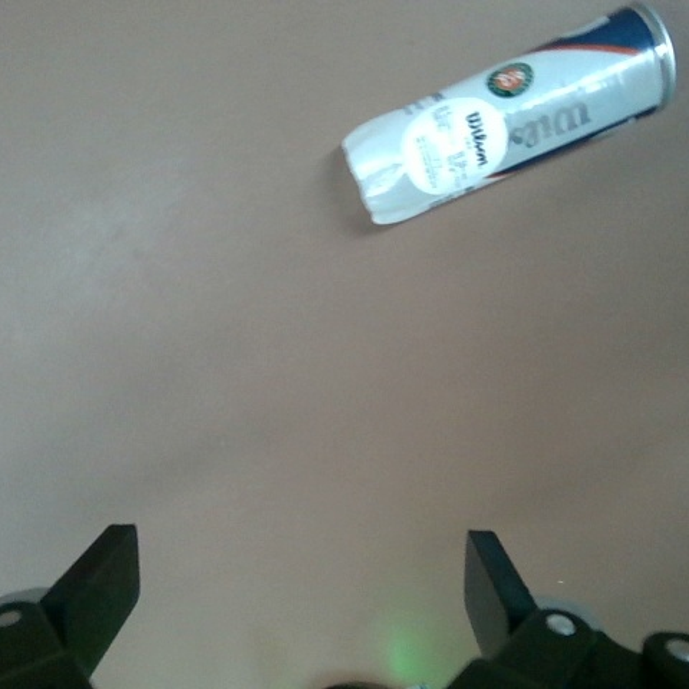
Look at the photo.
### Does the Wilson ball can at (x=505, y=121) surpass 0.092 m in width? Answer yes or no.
no

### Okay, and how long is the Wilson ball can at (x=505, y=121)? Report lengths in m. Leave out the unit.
0.216

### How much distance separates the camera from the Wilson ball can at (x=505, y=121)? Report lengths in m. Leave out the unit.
0.365

